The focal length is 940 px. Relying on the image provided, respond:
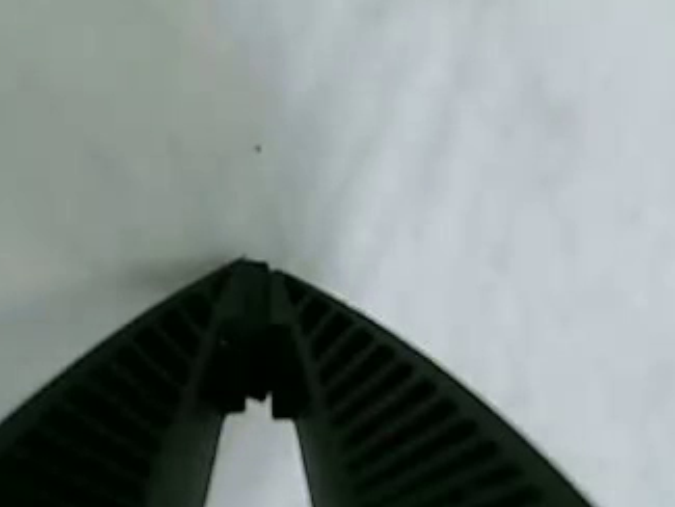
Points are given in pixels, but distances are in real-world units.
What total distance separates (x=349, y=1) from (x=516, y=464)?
0.059 metres

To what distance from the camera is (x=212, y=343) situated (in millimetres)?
110

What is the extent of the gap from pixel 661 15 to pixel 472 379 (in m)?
0.054

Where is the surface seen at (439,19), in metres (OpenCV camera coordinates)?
(0.013, -0.029, 0.117)

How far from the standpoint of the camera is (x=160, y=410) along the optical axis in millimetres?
101

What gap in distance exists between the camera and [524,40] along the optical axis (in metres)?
0.117

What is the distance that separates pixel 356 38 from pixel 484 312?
0.041 meters

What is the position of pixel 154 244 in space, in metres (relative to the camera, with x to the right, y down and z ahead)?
(-0.025, -0.001, 0.127)

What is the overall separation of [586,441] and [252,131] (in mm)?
62

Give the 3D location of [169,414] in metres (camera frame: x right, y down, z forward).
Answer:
(-0.018, 0.017, 0.100)

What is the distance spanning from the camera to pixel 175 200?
0.125m

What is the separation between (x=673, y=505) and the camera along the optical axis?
136 millimetres

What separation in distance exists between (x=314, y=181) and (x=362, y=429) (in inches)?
1.49

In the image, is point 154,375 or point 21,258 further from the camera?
point 21,258

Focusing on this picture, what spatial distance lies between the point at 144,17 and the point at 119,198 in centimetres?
2.4

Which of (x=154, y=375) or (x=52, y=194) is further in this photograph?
(x=52, y=194)

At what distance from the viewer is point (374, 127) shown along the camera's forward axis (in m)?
0.121

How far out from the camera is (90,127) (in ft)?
0.402

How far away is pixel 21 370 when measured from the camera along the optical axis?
13.3 cm

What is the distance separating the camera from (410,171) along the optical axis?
0.403 ft
